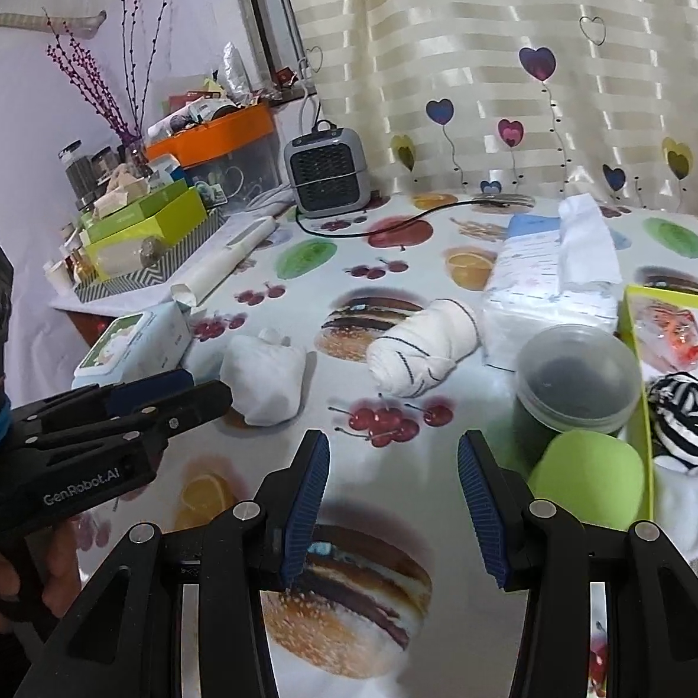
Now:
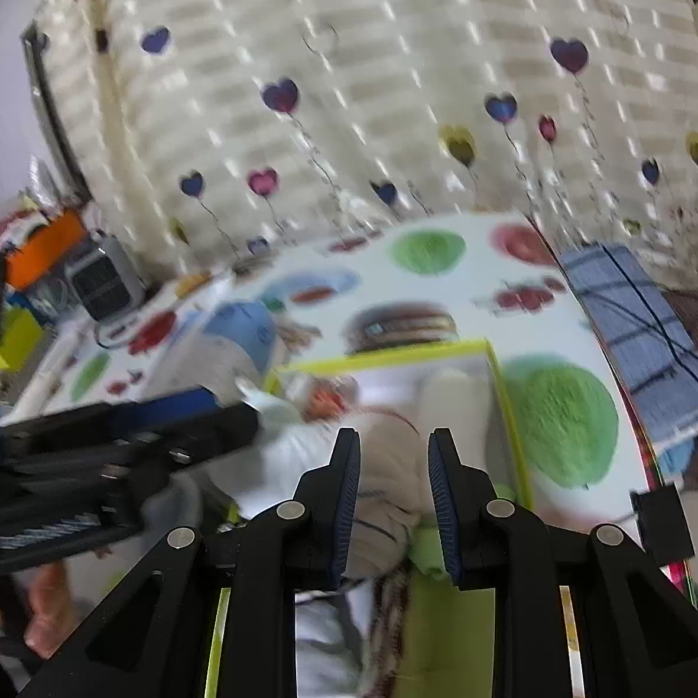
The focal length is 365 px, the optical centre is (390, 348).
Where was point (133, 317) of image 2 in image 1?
[357, 215]
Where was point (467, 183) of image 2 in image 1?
[675, 192]
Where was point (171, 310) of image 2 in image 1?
[416, 217]
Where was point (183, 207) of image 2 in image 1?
[421, 129]
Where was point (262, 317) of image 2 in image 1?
hidden
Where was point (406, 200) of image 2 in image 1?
[628, 191]
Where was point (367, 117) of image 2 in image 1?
[614, 108]
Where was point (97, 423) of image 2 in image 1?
on the gripper
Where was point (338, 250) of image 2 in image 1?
hidden
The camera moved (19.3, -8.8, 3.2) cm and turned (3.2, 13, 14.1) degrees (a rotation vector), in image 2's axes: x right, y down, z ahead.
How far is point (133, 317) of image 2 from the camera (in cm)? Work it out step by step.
In image 1: (357, 215)
Lens distortion: too large to triangulate
Depth by eye ≈ 46.5 cm
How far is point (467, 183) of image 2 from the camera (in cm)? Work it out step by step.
In image 1: (675, 192)
Lens distortion: too large to triangulate
Depth by eye ≈ 53.9 cm
